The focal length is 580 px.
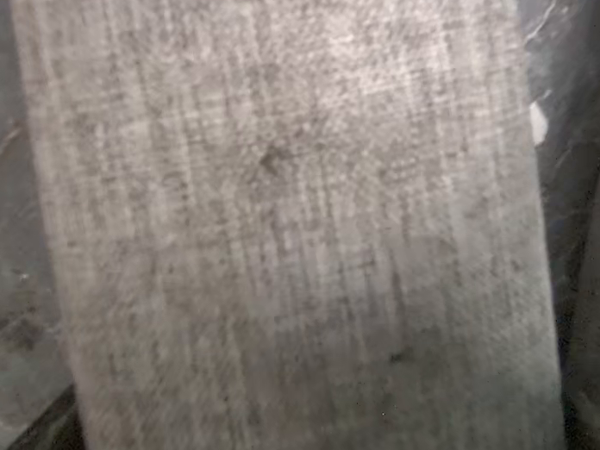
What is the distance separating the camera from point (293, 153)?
6.5cm

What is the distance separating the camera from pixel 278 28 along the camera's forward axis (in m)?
0.062

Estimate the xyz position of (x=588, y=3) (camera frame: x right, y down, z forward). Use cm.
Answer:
(5.1, -3.7, 9.5)

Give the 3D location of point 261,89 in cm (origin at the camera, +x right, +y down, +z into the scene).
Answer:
(-0.4, -1.4, 6.3)

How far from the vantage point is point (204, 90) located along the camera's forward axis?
0.207 ft

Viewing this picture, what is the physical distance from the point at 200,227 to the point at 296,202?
0.011m

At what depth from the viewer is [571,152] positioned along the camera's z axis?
0.102m

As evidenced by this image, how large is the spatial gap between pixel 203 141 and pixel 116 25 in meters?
0.015

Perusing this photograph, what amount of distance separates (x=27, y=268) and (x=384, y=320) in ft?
0.195

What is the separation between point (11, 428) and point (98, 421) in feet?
0.137

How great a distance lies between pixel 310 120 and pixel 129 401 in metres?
0.035

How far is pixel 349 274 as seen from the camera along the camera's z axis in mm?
68

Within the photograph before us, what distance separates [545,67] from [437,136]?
0.142ft

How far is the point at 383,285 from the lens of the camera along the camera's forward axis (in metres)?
0.069

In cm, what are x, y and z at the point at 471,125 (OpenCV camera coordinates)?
(2.1, -1.1, 6.8)

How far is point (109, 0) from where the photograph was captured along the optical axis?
61mm

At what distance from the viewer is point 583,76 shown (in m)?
0.098

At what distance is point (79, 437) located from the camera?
89 millimetres
